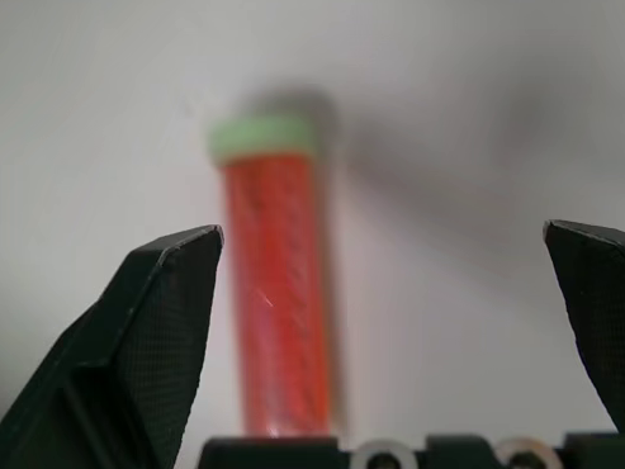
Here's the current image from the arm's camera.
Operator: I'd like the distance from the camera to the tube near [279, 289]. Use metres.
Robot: 0.157 metres
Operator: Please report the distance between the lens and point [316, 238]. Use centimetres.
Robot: 16.4 centimetres
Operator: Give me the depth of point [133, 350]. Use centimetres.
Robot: 6.6 centimetres
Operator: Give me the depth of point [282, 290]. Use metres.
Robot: 0.157 metres
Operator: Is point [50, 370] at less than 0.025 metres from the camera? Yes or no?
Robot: No
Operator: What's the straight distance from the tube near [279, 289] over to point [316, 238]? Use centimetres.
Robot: 2.1 centimetres
